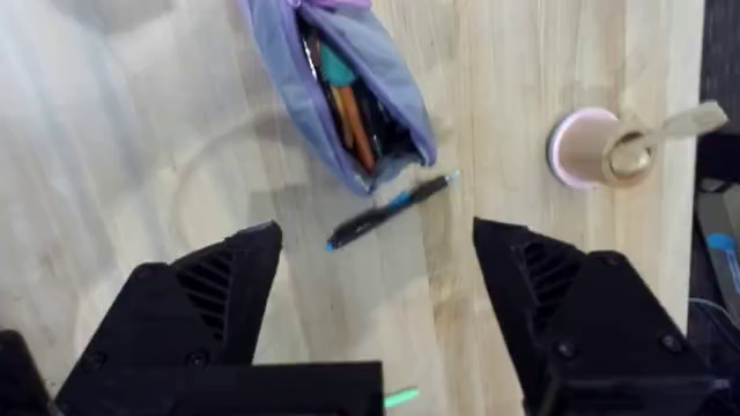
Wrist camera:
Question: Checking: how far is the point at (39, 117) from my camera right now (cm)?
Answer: Maybe 34.1cm.

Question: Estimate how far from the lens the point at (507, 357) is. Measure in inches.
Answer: Depth: 18.9in.

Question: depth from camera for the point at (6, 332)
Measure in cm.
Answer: Looks like 37.6cm.

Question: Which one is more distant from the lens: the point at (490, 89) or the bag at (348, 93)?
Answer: The point at (490, 89), by depth.

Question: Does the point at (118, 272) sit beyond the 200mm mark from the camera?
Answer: yes

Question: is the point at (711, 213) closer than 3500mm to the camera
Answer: yes

